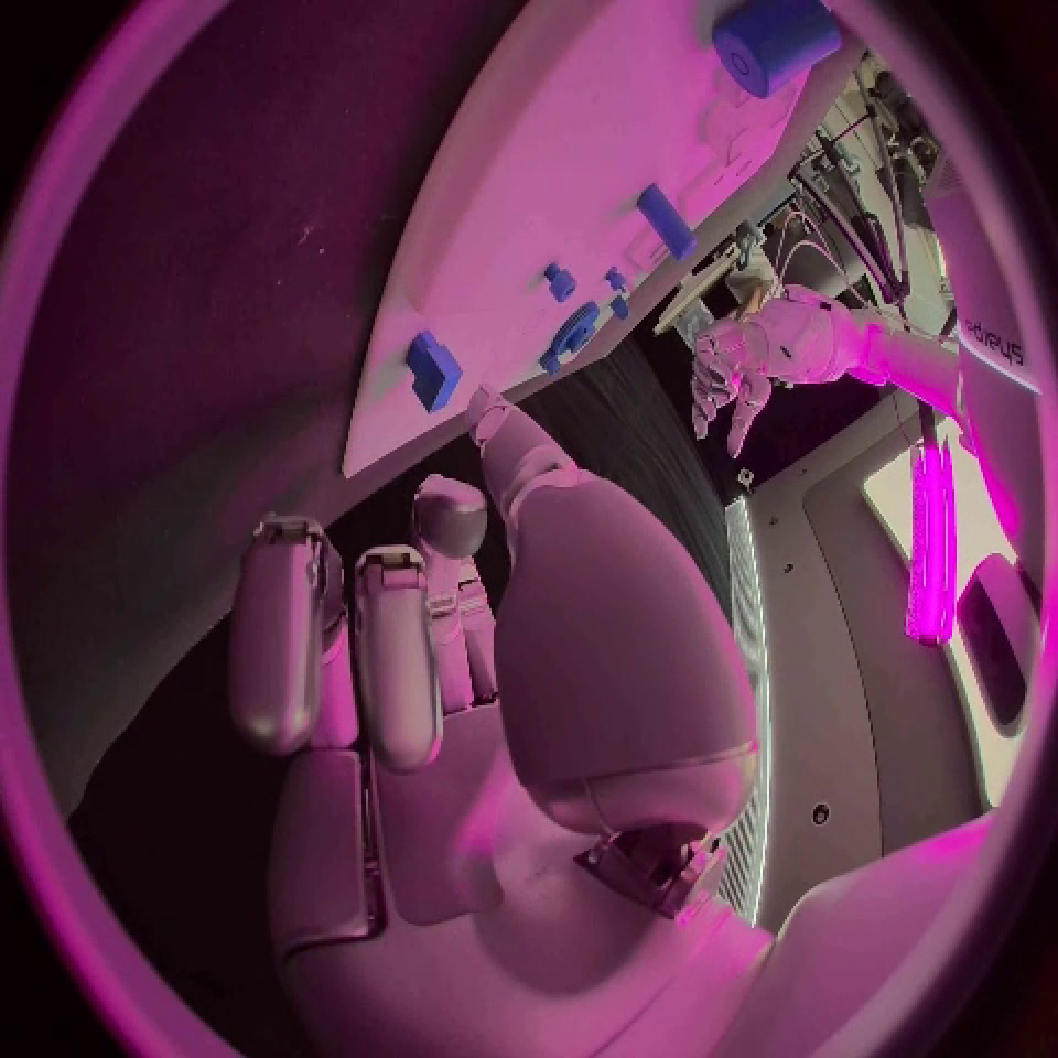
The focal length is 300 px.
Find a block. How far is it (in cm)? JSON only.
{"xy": [433, 369], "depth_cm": 12.1}
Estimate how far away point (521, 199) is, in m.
0.076
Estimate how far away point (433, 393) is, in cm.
12.5
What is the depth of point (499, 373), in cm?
25.2
